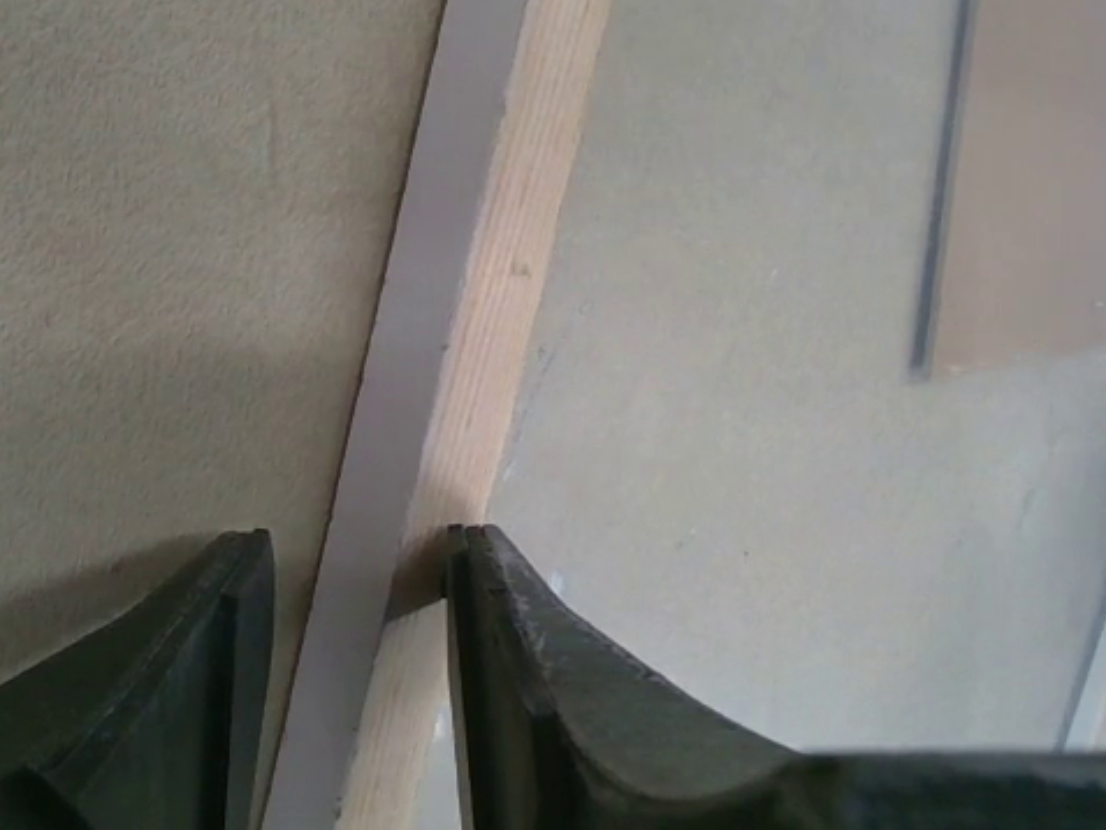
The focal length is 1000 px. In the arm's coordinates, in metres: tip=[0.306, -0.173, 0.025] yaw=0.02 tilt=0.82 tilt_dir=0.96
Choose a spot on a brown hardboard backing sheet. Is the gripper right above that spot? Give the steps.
Brown hardboard backing sheet: pixel (1083, 221)
Where the gripper would land: (316, 521)
Offset right in the image ≈ 0.242 m
Offset up in the image ≈ 0.044 m
Image right, in the arm's axes = (cos(yaw), sin(yaw)) = (cos(0.02), sin(0.02)) = (1.000, 0.020)
Image up, in the arm's axes = (-sin(yaw), cos(yaw)) = (-0.020, 1.000)
Move = offset right × image right + offset up × image up = 0.242 × (1.000, 0.020) + 0.044 × (-0.020, 1.000) = (0.241, 0.049) m
Target = tip + move = (0.306, -0.173) + (0.241, 0.049) = (0.547, -0.124) m
Length of the move = √(0.241² + 0.049²) = 0.246 m
Lined up (within 0.02 m)? 0.246 ≥ 0.02, so no
